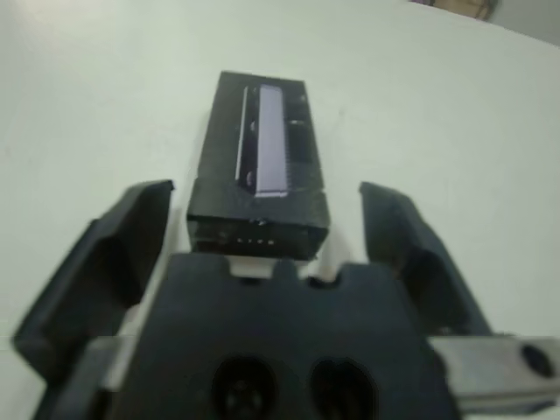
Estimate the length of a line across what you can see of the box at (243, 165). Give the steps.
Physical span ≈ 5.2 cm
Endpoints: (200, 160), (321, 175)
Span in pixels = √((321 - 200)² + (175 - 160)²) = 122 px
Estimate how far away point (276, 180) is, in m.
0.107
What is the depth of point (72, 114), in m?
0.159
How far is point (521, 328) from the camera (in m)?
0.106
